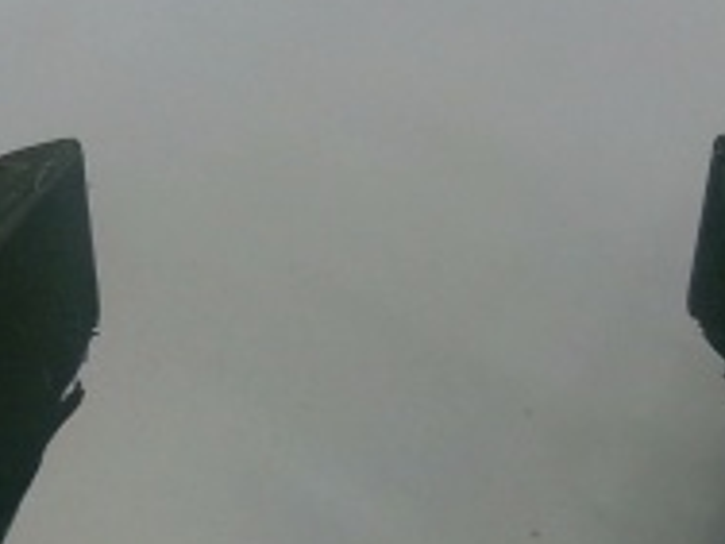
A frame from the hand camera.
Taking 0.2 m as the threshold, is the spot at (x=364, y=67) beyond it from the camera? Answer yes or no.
Yes
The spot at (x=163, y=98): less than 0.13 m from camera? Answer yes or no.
No
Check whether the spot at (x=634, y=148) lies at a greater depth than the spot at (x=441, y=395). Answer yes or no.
Yes
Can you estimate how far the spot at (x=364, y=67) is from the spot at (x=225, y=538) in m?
0.151
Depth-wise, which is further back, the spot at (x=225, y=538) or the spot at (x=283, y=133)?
spot at (x=283, y=133)
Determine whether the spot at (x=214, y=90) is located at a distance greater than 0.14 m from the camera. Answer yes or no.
Yes
